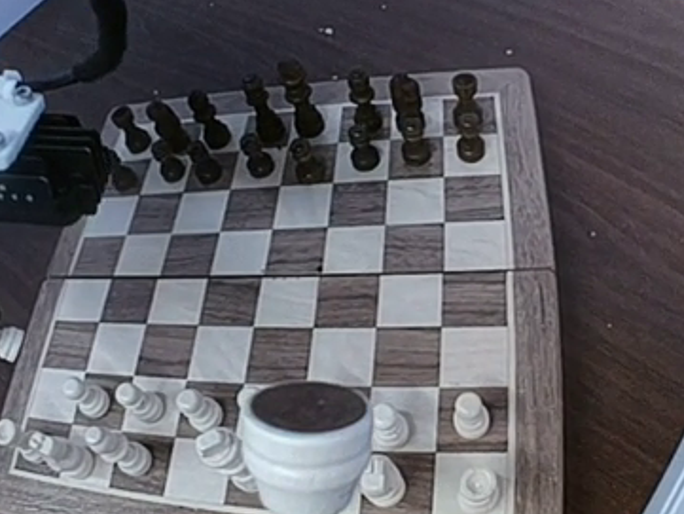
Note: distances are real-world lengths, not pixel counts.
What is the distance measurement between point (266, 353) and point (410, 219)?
100 millimetres

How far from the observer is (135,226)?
14.48 inches

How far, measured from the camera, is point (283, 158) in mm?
372

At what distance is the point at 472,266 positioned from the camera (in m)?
0.309

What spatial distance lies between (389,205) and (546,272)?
0.090 metres

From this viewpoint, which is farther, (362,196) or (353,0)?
(353,0)

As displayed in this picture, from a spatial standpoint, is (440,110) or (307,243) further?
(440,110)

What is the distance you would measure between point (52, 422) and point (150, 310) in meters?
0.081

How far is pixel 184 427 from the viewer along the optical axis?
29.4cm

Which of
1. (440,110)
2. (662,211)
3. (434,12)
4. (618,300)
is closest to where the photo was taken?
(618,300)

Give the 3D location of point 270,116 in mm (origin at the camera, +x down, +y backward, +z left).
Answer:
(-83, -372, 42)

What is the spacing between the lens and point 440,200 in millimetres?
333

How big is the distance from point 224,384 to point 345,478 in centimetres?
23.5

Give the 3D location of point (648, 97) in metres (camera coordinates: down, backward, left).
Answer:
(-0.099, -0.372, -0.198)

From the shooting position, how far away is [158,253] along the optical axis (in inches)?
13.91

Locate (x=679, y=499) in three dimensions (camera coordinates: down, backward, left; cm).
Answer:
(9.5, -21.8, -13.3)

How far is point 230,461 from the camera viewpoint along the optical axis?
0.912 ft

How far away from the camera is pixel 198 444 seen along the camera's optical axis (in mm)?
279

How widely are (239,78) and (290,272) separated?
198 mm

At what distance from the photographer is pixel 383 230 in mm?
330

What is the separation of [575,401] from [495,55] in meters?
0.243

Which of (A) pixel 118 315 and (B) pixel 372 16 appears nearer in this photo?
(A) pixel 118 315

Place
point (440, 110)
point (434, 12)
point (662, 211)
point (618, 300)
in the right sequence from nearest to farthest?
1. point (618, 300)
2. point (662, 211)
3. point (440, 110)
4. point (434, 12)
